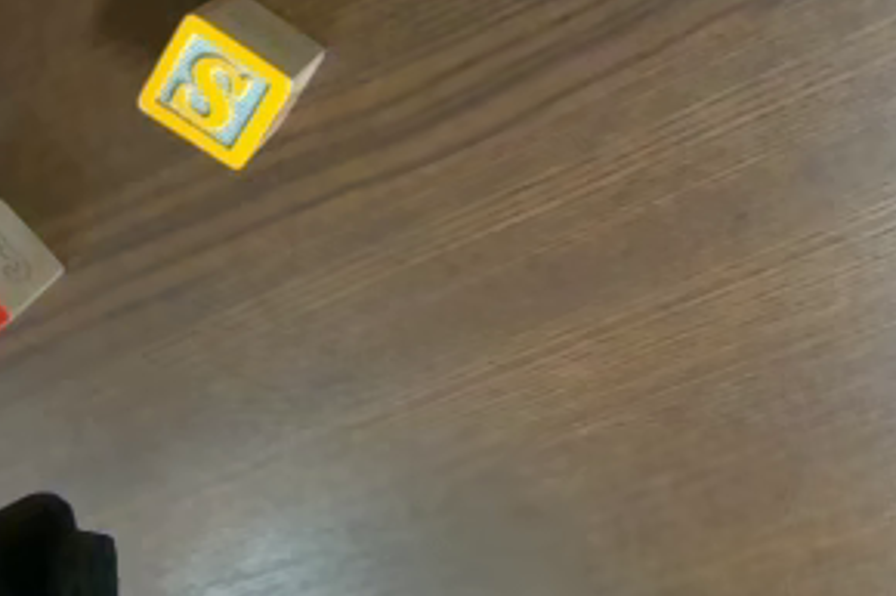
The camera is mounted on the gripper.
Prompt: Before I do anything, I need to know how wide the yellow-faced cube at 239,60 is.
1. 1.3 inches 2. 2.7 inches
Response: 1

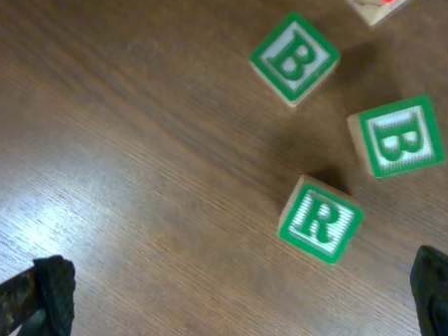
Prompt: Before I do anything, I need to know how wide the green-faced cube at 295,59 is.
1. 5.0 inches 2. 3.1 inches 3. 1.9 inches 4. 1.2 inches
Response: 4

